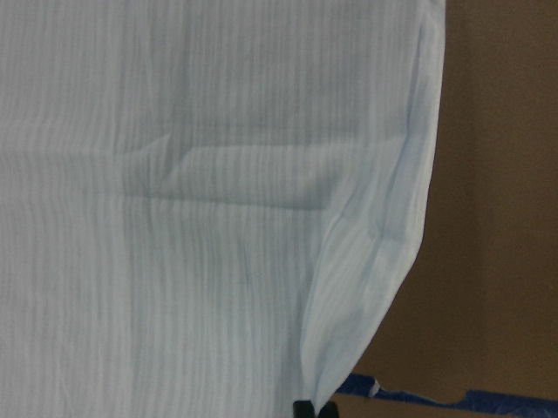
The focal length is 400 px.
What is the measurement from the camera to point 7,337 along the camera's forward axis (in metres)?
0.204

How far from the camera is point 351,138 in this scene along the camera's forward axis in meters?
0.190

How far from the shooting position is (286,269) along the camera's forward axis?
0.192 meters

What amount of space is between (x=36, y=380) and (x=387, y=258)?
0.604 feet

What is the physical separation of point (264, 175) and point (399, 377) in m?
0.114

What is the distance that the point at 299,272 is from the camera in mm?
191

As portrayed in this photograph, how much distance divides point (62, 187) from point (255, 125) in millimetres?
101

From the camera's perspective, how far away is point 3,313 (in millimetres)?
203

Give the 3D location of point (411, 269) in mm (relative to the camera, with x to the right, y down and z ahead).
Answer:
(61, 29, 189)

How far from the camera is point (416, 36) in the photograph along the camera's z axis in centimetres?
18.8

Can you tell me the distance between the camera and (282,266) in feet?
0.630

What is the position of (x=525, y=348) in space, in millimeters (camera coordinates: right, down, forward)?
(112, 65, 183)

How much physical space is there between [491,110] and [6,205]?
0.241m

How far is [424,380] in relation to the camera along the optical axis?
0.614 feet

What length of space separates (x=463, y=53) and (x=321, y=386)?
0.540ft

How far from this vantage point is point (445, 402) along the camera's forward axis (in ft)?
0.614

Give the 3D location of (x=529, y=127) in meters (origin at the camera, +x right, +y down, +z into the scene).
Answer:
(0.115, -0.037, 0.186)

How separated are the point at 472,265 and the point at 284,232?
0.290ft
